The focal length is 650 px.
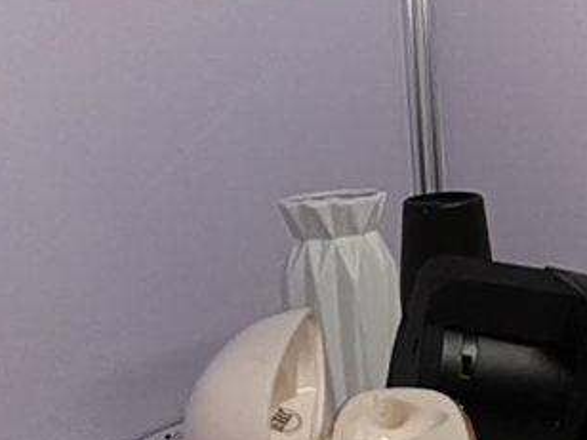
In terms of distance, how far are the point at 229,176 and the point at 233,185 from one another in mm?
12

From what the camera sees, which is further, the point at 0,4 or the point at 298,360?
the point at 0,4

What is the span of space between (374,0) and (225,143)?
310 millimetres

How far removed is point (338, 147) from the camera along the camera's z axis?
799 millimetres

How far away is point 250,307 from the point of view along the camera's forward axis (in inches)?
28.20

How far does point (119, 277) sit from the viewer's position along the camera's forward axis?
60.9 cm

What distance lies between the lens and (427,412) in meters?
0.10

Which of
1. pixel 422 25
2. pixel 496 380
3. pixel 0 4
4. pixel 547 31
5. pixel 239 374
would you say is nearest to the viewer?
pixel 239 374

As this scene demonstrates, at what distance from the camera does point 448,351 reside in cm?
20.0

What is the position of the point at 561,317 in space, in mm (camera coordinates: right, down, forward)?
(86, 31, 196)

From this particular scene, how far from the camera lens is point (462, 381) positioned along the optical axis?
0.20 m

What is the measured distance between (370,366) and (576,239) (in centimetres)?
46.9

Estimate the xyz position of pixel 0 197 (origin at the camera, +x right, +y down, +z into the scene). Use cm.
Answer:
(-25.5, -2.1, 52.9)

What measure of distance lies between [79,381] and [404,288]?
316 millimetres

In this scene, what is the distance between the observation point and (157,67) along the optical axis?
2.051 feet

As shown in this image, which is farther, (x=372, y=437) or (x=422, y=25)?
(x=422, y=25)

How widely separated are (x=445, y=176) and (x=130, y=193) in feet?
1.53

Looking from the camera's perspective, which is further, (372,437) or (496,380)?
(496,380)

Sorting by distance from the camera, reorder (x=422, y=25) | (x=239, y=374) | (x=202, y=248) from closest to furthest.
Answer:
(x=239, y=374) < (x=202, y=248) < (x=422, y=25)

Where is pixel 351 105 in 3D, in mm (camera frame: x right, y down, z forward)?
(72, -144, 812)

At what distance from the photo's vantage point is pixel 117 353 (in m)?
0.61

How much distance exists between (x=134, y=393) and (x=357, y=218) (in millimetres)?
343

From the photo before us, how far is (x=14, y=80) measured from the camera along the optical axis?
1.737 feet
